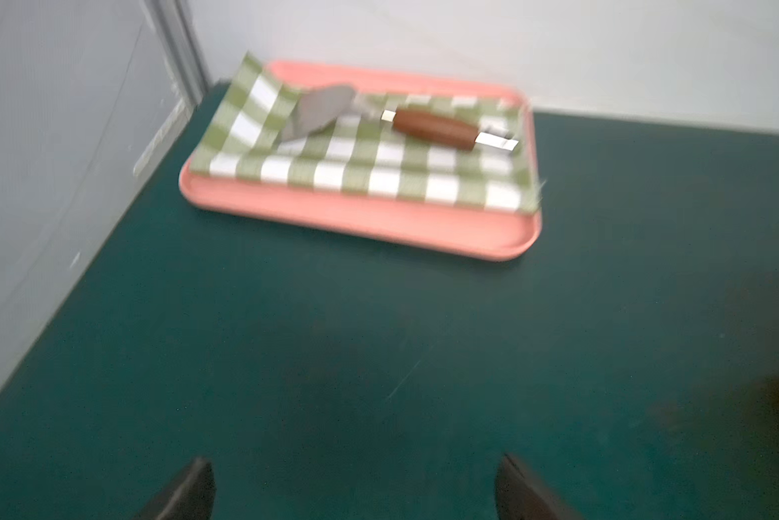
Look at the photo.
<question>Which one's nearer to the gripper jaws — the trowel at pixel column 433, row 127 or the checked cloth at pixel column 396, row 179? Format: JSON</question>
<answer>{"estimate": "checked cloth"}</answer>
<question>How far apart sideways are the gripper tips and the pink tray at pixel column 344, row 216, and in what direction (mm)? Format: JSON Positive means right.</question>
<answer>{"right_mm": -7}</answer>
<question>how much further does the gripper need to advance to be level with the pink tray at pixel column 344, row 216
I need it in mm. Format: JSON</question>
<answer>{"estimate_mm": 216}</answer>
